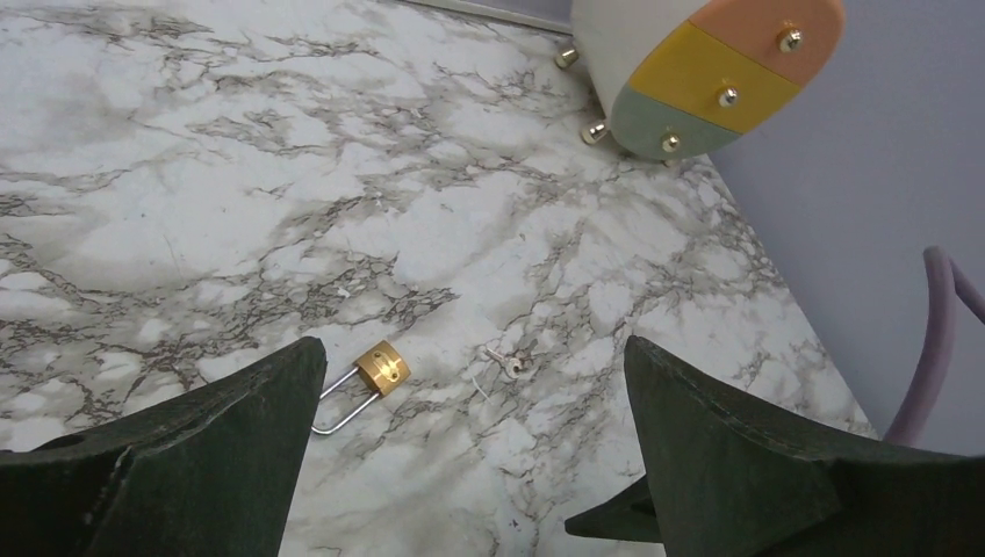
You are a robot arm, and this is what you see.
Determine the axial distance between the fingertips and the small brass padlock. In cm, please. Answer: approximately 8.6cm
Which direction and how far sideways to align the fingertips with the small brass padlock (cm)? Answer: left by 6.6cm
